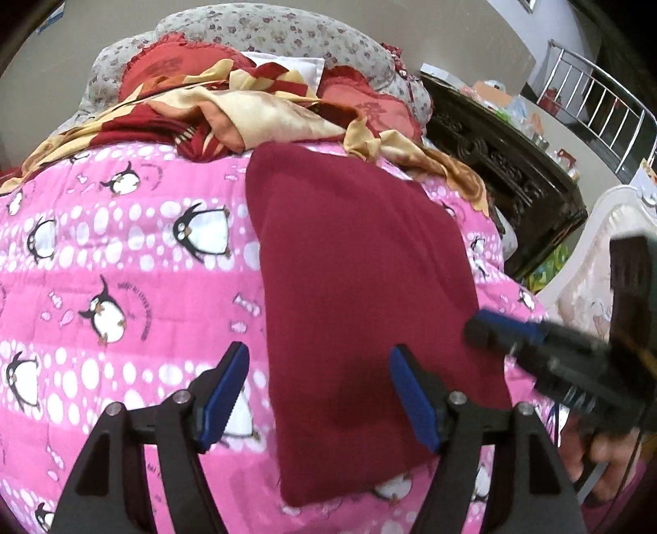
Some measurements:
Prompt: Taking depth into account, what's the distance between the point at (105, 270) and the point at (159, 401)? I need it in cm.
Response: I get 12.0 centimetres.

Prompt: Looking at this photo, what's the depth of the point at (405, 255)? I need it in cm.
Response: Around 16.6 centimetres.

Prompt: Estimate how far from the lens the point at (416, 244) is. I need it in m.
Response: Depth: 0.173 metres.

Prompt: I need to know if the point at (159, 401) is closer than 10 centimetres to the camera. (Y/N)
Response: N

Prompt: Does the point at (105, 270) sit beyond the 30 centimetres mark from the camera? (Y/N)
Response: N

